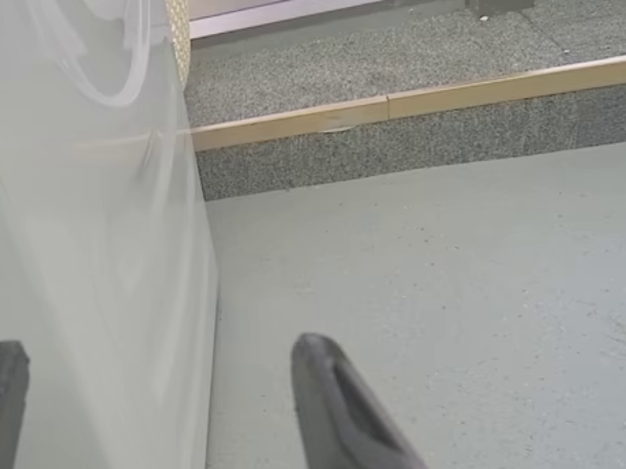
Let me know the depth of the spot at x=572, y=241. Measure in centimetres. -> approximately 82.9 cm
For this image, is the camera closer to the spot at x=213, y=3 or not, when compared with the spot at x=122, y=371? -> no
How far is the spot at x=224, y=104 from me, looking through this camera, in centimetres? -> approximately 97.2 cm
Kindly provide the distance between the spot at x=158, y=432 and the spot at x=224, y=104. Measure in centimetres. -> approximately 64.5 cm
